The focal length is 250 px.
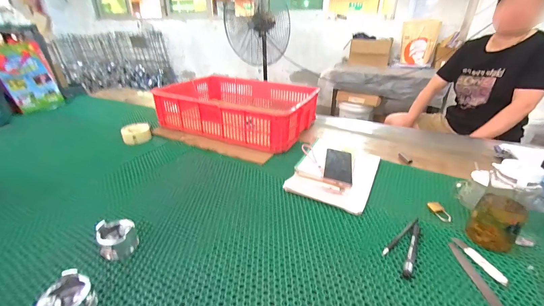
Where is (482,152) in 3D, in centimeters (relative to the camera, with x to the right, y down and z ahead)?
(83.3, -0.3, 98.3)

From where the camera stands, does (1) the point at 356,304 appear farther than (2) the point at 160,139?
No

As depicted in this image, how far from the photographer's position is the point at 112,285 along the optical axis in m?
0.421

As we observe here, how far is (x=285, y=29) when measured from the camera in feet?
6.785

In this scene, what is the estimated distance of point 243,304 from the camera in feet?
1.305

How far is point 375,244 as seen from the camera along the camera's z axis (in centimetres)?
51.3

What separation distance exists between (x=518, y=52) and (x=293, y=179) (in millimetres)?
1071

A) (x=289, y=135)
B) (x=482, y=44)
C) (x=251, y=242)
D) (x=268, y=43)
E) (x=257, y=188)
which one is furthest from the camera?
(x=268, y=43)

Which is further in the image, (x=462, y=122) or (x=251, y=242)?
(x=462, y=122)

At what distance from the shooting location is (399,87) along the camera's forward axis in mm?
1879

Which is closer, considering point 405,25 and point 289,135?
point 289,135

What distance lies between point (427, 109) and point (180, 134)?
2325 millimetres

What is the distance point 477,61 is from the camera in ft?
3.642

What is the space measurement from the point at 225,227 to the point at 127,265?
0.191 meters

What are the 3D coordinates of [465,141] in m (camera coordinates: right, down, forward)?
(0.812, -0.050, 1.040)

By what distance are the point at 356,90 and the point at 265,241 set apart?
1.844m

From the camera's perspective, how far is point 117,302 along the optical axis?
15.55 inches

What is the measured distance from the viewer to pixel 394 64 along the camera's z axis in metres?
2.146

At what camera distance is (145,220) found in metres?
0.561

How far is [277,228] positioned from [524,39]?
122.6cm

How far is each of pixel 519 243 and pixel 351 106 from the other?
1779mm

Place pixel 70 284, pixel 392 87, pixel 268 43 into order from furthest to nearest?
pixel 268 43
pixel 392 87
pixel 70 284

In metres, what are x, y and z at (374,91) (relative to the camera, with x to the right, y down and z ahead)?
(0.825, -0.494, 2.001)
